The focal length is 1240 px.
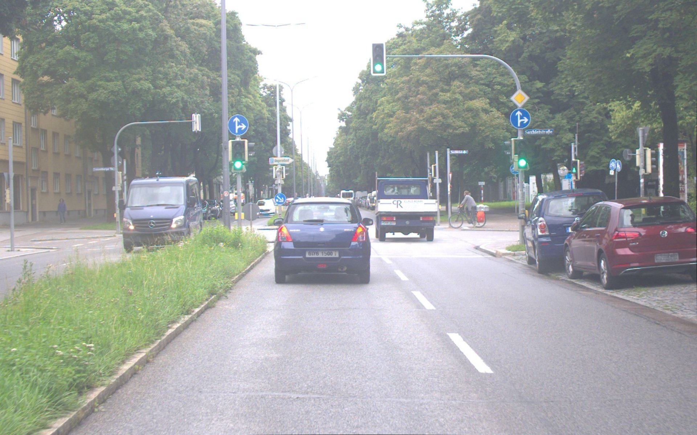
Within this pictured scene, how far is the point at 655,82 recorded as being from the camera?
88.2ft

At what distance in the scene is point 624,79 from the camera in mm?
26605

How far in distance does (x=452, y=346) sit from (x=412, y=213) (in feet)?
94.7

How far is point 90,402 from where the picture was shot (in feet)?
27.0

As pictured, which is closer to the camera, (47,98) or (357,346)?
(357,346)

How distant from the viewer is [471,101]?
69.6m

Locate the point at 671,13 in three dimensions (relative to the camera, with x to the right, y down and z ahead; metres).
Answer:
(6.42, -3.91, 24.52)

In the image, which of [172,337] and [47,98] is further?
[47,98]

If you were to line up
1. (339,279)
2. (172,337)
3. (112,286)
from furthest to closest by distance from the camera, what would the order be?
(339,279), (112,286), (172,337)

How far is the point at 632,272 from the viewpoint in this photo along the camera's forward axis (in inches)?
786

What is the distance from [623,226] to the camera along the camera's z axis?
20213mm

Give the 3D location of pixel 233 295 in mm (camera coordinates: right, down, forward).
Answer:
(-1652, 1217, 18342)

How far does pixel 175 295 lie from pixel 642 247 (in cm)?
883

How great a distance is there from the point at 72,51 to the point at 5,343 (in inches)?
2408

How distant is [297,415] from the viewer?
8.70 metres

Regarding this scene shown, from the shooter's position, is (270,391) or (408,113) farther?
(408,113)

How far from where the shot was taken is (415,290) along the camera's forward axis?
19898mm

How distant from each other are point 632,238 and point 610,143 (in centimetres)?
5355

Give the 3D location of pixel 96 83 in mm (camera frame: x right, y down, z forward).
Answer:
(-13630, -7049, 67894)

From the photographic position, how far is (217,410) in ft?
28.7

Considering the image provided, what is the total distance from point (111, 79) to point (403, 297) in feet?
171

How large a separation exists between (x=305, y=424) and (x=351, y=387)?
1.60m

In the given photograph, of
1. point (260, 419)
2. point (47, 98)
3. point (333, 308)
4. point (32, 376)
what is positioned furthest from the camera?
point (47, 98)
